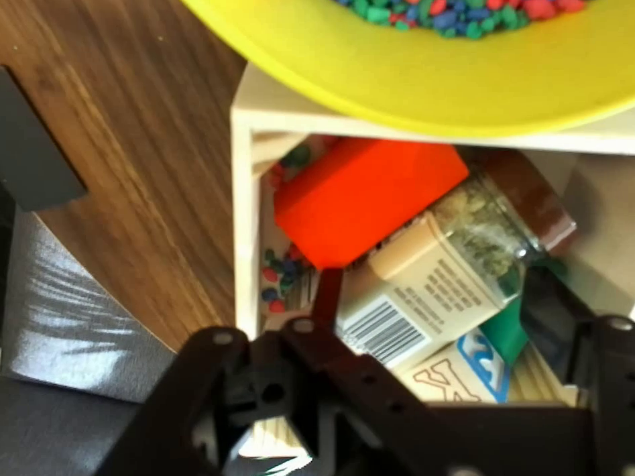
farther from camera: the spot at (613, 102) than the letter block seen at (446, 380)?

no

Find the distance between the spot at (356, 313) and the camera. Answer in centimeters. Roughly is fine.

17 cm

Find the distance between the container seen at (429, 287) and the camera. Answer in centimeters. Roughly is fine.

16 cm

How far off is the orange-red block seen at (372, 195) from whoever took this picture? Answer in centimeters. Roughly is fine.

16 cm

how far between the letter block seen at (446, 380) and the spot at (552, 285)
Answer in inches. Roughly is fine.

2 in

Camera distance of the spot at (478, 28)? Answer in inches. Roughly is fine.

5 in

